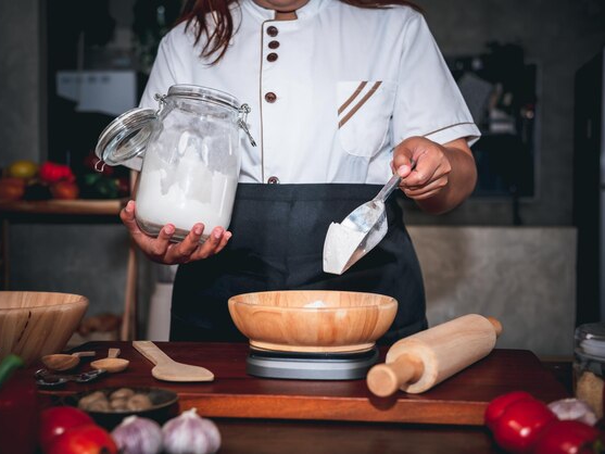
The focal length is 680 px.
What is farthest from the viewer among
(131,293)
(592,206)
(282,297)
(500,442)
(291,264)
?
(592,206)

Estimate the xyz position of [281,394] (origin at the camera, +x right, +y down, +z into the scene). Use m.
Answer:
(-0.03, 0.21, 0.85)

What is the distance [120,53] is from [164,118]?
3.65m

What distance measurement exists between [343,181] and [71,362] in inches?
25.9

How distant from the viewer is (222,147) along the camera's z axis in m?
1.12

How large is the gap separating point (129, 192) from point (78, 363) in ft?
7.72

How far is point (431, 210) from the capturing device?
1.45 meters

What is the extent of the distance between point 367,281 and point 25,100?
3259mm

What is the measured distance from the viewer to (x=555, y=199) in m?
4.55

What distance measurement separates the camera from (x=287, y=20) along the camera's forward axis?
1449 mm

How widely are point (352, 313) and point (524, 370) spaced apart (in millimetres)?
307

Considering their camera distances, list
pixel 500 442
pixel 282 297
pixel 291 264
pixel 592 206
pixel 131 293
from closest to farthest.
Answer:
pixel 500 442 < pixel 282 297 < pixel 291 264 < pixel 131 293 < pixel 592 206

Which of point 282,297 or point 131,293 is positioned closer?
point 282,297

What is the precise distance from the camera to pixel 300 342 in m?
0.91

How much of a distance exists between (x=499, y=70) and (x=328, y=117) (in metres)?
3.44

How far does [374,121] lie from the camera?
4.55ft

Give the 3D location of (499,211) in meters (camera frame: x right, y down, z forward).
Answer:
(1.33, -0.11, 4.60)

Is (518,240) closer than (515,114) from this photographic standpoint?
Yes

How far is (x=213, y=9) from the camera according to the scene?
143 cm

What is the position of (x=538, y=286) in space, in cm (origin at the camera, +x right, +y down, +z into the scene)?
(122, 31, 352)

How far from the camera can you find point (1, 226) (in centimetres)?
328

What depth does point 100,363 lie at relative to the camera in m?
0.97

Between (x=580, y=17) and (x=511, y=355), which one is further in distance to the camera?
(x=580, y=17)
